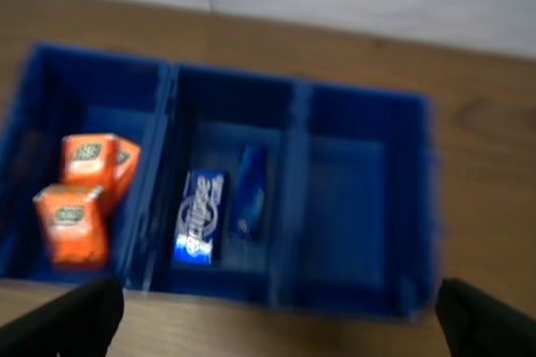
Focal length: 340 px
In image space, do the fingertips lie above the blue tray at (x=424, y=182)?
No.
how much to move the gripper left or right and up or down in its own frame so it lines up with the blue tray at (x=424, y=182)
The gripper should go 3.8 inches right and 1.8 inches down.
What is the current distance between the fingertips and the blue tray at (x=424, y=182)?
That's about 6.9 inches.
